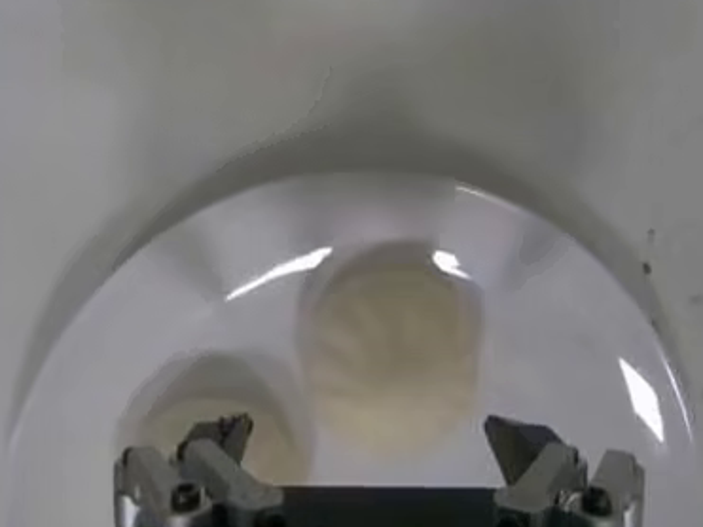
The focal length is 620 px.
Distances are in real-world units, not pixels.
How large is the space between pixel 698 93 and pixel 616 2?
6.0 centimetres

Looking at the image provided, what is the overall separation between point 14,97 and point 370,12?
0.164 m

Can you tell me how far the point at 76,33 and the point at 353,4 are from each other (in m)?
0.125

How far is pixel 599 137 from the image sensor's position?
0.303 m

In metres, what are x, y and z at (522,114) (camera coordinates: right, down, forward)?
(0.081, -0.070, 0.298)

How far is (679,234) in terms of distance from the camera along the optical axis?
0.308 meters

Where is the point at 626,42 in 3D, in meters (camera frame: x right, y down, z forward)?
(0.133, -0.106, 0.303)

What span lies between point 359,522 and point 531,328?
0.545 feet

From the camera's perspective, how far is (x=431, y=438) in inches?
11.45

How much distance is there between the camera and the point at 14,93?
10.70 inches

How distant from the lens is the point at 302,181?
0.266m

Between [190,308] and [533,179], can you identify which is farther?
[533,179]

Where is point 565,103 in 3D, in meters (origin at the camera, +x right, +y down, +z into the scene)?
(0.103, -0.076, 0.300)

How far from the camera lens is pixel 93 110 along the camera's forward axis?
27.6 centimetres

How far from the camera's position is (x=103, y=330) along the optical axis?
10.02 inches

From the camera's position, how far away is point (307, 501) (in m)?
0.159

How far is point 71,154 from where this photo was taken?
0.275 meters

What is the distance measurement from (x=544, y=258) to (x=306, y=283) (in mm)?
109

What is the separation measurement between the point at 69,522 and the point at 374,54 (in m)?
0.247
